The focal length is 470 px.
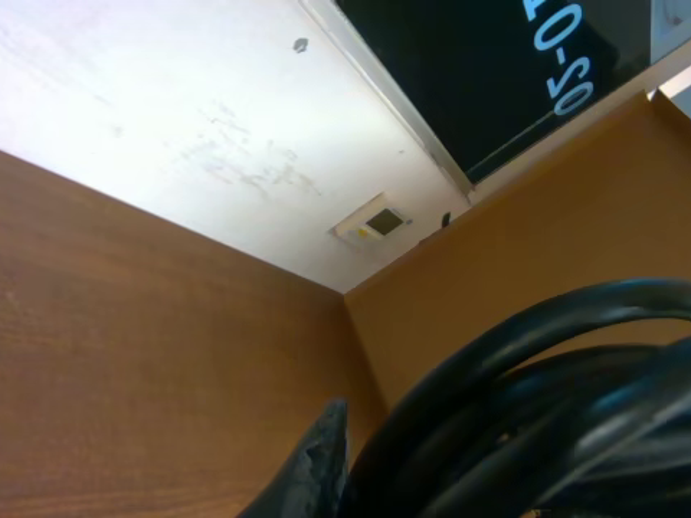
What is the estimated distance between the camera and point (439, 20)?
26.25 inches

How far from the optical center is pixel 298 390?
766 millimetres

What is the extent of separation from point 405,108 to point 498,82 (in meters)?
0.193

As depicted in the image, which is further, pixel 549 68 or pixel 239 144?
pixel 549 68

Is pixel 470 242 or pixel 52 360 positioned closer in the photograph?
pixel 52 360

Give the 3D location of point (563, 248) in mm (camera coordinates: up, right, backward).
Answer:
(22, 435, -891)

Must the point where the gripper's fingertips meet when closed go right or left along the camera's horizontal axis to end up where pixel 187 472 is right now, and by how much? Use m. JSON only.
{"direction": "left", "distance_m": 0.176}

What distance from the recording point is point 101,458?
0.454 m

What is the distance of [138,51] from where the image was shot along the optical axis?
20.76 inches

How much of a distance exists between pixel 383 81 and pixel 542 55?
312 millimetres

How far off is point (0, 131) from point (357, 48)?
1.417 ft

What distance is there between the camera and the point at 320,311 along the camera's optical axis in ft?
3.256

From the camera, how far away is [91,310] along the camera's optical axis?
0.542 m

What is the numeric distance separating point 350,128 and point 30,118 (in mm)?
397

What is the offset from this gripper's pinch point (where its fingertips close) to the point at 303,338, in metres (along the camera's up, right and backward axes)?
(-0.113, -0.084, -0.777)

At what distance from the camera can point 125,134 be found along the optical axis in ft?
1.984

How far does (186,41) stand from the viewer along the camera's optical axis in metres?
0.534

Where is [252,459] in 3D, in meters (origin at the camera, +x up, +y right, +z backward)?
(-0.253, -0.115, -0.600)

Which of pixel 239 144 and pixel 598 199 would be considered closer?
pixel 239 144

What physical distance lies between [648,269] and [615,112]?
343mm

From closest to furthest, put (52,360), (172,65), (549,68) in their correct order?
(52,360)
(172,65)
(549,68)

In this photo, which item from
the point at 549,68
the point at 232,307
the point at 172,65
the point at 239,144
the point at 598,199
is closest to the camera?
the point at 172,65

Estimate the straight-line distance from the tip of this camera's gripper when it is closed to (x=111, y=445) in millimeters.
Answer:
463

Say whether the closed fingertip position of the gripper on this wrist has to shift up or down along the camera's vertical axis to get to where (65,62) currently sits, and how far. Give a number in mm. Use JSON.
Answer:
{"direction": "up", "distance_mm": 239}

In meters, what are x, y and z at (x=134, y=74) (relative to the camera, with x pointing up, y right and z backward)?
(0.208, -0.234, -0.546)

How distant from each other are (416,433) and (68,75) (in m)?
0.589

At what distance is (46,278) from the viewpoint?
521 millimetres
